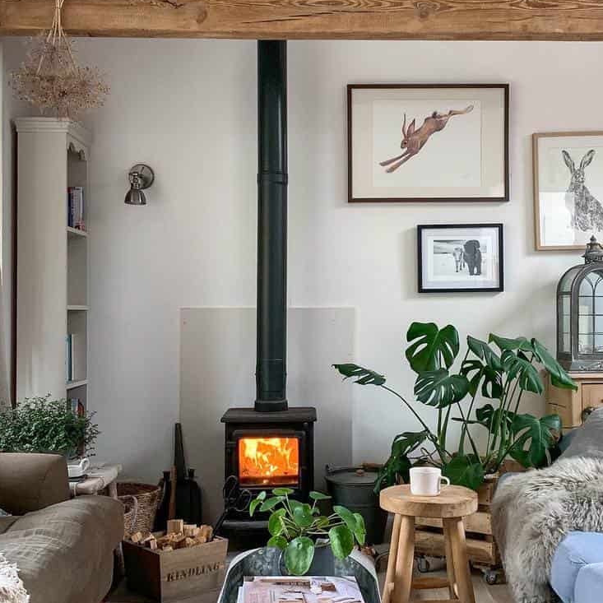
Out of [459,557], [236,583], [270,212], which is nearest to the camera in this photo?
[236,583]

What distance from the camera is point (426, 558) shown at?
3.85 m

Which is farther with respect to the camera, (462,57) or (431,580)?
(462,57)

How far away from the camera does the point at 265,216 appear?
4119 mm

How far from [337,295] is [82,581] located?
2314 mm

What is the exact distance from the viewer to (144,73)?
4404 mm

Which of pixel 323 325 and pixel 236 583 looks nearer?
pixel 236 583

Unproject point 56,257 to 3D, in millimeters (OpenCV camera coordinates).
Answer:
(-1164, -207, 3930)

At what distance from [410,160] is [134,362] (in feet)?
5.90

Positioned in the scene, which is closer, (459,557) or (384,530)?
(459,557)

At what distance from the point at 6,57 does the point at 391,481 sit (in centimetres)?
271

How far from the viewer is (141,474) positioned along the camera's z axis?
440cm

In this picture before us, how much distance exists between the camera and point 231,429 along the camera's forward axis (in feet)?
12.8

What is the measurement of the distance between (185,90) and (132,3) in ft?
3.35

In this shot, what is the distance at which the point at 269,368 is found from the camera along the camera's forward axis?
4.11 m

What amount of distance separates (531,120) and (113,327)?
2458mm

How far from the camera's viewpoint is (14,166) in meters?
3.99

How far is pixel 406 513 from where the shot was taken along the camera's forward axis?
111 inches

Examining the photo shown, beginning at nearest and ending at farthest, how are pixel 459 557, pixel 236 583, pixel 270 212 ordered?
1. pixel 236 583
2. pixel 459 557
3. pixel 270 212

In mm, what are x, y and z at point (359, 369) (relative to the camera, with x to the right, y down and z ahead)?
(274, 322, 3971)

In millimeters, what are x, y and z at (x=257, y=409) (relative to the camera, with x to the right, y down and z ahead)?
(-213, 526, 4082)

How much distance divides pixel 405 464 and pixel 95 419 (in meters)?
1.66

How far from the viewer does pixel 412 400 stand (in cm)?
443
